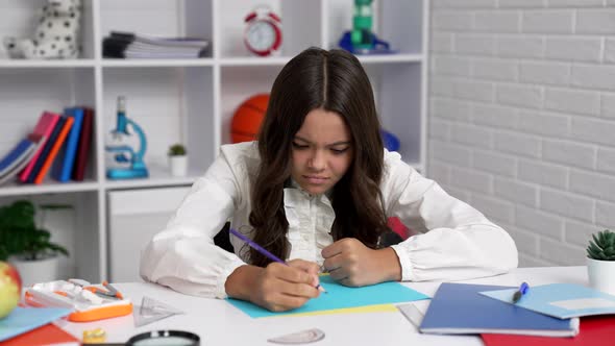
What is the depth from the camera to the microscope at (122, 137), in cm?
313.5
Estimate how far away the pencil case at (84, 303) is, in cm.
142.4
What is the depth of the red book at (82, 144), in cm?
304.1
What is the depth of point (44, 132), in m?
2.97
